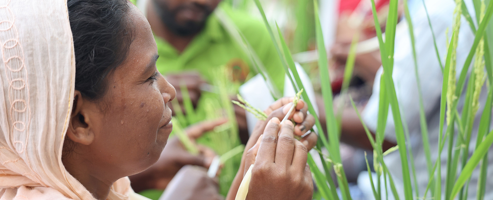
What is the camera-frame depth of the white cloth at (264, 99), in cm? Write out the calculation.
Edges: (245, 112), (314, 94)
Physical size parallel to the image plane ≈ 22.1 cm
Size in the image = √((314 - 245)² + (112 - 94)²) = 71 px
Focal length ≈ 370 px
Depth = focal length · physical size / size in the image = 370 · 22.1 / 71 = 115.2 cm
